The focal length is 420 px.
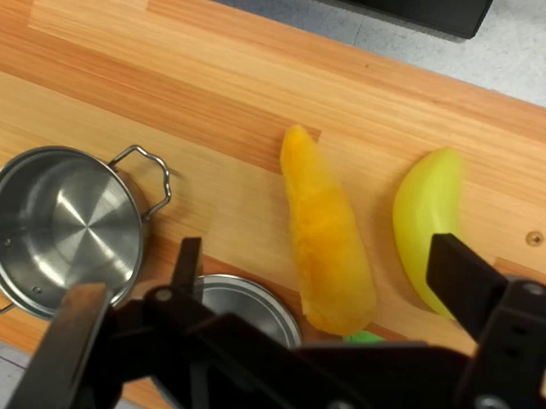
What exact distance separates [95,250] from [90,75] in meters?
0.108

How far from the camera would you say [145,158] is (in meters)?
0.250

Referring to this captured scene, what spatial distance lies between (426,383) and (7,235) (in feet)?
0.819

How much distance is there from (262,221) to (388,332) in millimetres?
97

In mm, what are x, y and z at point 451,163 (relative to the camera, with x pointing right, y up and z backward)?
(89, 21, -216)

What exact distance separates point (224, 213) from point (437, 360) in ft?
0.576

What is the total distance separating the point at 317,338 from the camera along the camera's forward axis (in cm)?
25.1

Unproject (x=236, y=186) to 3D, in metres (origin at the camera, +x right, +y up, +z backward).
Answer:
(-0.022, 0.011, -0.246)

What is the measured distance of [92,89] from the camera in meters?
0.249

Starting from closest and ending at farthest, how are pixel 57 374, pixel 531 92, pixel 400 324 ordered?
pixel 57 374 < pixel 400 324 < pixel 531 92

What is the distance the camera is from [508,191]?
23.0 centimetres

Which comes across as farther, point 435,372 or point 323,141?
point 323,141

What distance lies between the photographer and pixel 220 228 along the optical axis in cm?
25.0

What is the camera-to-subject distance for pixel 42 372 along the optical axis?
0.248ft

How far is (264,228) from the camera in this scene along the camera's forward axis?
0.810ft

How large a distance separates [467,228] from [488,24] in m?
0.691

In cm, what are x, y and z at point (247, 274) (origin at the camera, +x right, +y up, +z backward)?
(-1.6, -4.3, -25.2)

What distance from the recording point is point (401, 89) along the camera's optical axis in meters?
0.229

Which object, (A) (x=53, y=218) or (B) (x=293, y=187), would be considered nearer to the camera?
(B) (x=293, y=187)

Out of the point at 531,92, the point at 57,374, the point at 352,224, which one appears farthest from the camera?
the point at 531,92

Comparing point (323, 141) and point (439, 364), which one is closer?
point (439, 364)

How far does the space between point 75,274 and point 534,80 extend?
82.0 cm

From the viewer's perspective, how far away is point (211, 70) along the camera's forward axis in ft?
0.786
